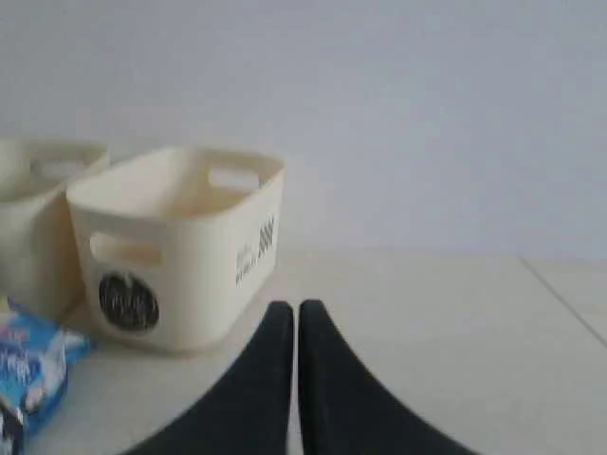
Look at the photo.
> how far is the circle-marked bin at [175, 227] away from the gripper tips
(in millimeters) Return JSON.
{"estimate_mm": 310}
